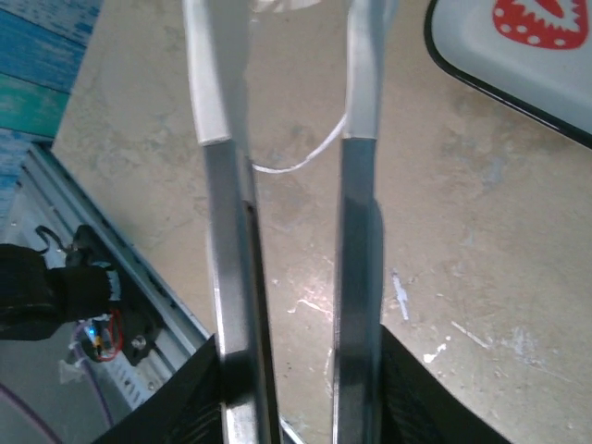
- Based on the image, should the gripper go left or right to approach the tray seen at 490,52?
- Right
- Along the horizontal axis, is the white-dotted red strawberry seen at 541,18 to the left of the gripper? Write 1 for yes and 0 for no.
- 0
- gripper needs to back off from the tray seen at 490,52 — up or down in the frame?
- Down
